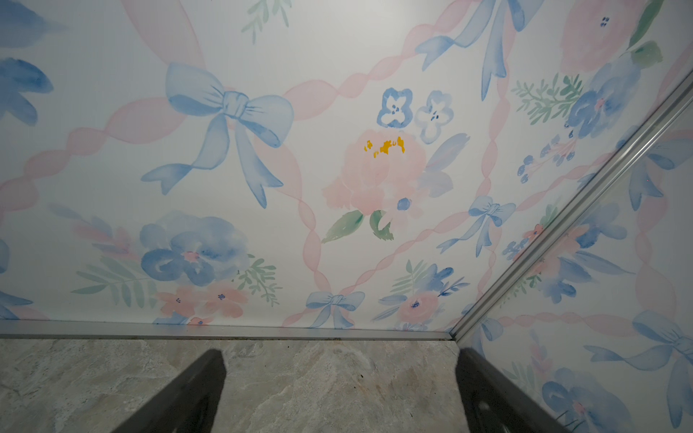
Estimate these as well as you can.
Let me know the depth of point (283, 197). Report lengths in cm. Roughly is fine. 39 centimeters.
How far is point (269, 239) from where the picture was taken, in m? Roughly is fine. 0.42 meters.
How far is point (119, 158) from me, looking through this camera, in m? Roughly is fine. 0.29 meters.
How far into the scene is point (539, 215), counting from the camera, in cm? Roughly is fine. 62 centimeters.
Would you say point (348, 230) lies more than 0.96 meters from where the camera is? No.
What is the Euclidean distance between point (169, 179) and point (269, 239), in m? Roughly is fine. 0.16 meters.
